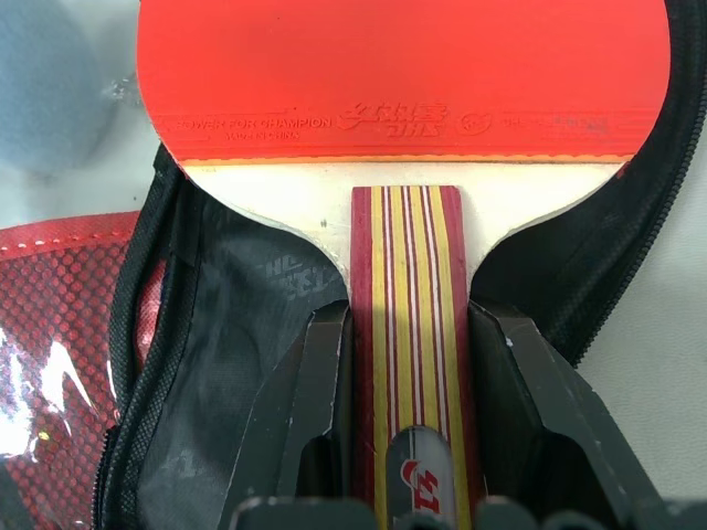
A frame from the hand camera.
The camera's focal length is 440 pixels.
What is the direct line distance between the spot at <473, 197> and the spot at <682, 171>? [centimeters] Roughly is fine. Just the number. 7
What is the direct line distance between the spot at <456, 268> and the spot at <69, 470>? [centimeters] Roughly is fine. Just the number. 15
What is the direct line distance between the spot at <159, 51> and the spot at <409, 464>? [centimeters] Roughly is fine. Just the number. 11
Please report the distance between the lens and the spot at <456, 268>. [centimeters] Roughly is fine. Just the number. 9
